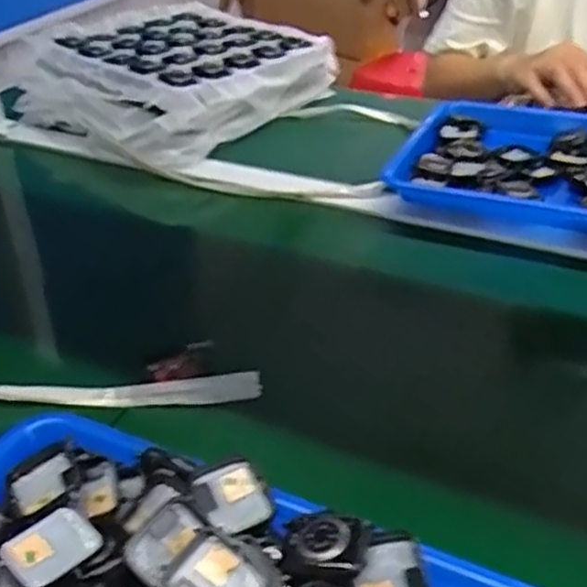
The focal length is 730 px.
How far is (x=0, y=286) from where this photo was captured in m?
1.22

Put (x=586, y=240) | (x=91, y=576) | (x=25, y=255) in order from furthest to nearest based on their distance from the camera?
(x=25, y=255), (x=586, y=240), (x=91, y=576)

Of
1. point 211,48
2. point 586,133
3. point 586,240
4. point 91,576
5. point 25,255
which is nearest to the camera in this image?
point 91,576

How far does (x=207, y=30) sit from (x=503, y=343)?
1.943ft

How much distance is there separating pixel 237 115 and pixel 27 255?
1.307ft

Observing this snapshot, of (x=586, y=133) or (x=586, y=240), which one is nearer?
(x=586, y=240)

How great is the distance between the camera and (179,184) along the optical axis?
0.82 metres

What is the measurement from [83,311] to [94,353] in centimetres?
9.2

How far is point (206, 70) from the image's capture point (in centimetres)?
82.7

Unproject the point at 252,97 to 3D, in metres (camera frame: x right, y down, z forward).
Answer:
(-0.047, -0.221, 0.828)

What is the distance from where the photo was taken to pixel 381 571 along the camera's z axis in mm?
353

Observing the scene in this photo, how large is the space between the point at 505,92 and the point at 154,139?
439 mm

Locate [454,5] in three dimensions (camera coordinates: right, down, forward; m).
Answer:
(0.221, -0.396, 1.018)

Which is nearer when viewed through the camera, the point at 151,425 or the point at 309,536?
the point at 309,536

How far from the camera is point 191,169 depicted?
77.0 cm

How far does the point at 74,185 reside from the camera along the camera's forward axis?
0.91 m

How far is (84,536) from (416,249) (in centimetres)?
47.4

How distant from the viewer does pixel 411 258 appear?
74.5 cm

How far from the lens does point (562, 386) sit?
1.07 m

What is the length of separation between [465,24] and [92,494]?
0.82 m

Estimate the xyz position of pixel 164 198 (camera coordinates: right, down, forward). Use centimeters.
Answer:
(-14.8, -10.9, 83.4)

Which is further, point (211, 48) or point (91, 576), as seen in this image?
point (211, 48)

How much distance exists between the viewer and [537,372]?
3.510 ft
